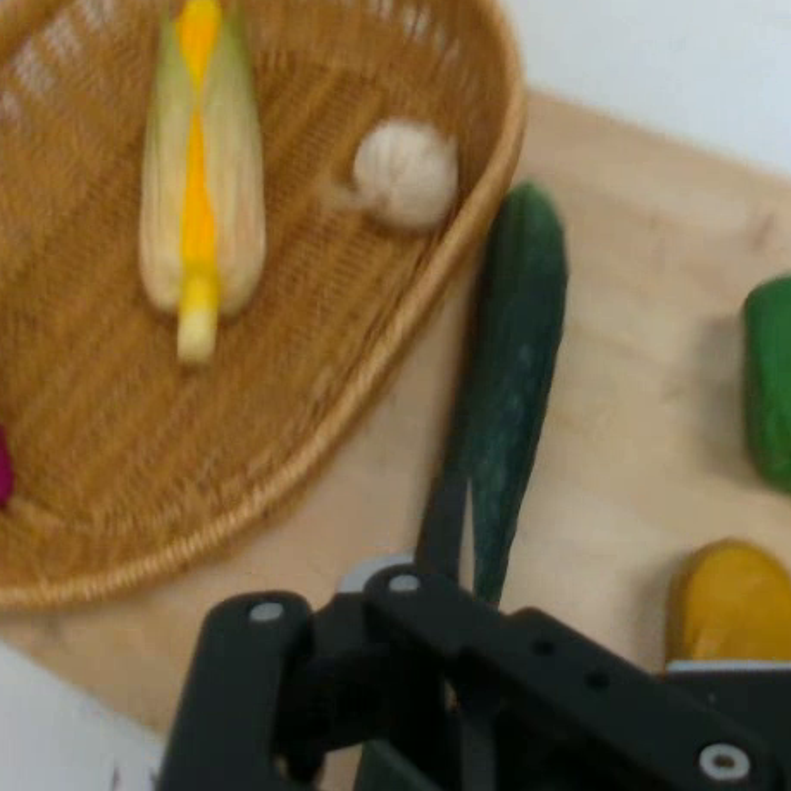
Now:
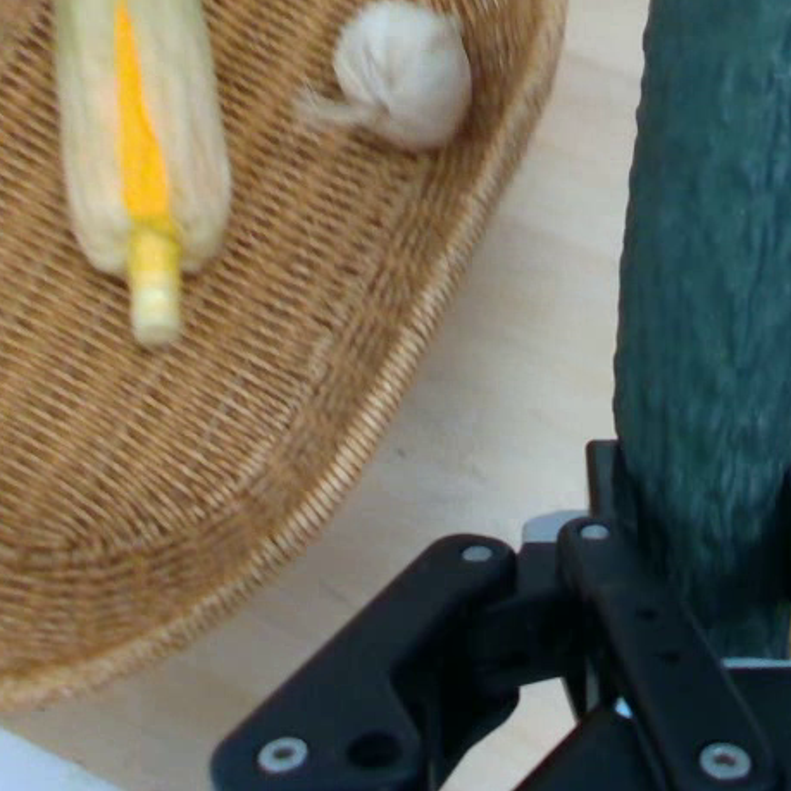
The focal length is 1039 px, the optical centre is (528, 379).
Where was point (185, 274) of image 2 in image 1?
[223, 313]
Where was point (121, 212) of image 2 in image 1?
[177, 260]
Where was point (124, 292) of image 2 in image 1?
[175, 323]
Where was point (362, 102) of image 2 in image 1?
[371, 194]
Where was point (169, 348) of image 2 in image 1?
[206, 372]
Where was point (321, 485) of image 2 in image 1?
[303, 448]
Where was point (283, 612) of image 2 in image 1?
[271, 584]
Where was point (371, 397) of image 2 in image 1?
[348, 385]
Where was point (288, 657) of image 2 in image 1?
hidden
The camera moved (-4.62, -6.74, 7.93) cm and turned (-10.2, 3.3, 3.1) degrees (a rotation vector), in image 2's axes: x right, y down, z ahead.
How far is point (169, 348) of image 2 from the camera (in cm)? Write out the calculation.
Match in image 1: (206, 372)
Lens distortion: small
Without the rotation = (206, 372) rotated by (10.2, -3.3, -3.1) degrees = (128, 203)
Shift in y = 203 - 348 = -145 px
Pixels from centre = 203 - 379 = -176 px
Depth = (focal length * move down - pixels from centre * move ahead) / shift = (1039 * (-6.74) - (-176) * 7.93) / (-145) = (-7002.86 - (-1395.68)) / (-145) = -5607.18 / (-145) = 38.7 cm
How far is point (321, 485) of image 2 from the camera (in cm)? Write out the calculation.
Match in image 1: (303, 448)
Lens distortion: small
Without the rotation = (303, 448) rotated by (10.2, -3.3, -3.1) degrees = (238, 276)
Shift in y = 276 - 485 = -209 px
Pixels from centre = 276 - 379 = -103 px
Depth = (focal length * move down - pixels from centre * move ahead) / shift = (1039 * (-6.74) - (-103) * 7.93) / (-209) = (-7002.86 - (-816.79)) / (-209) = -6186.07 / (-209) = 29.6 cm
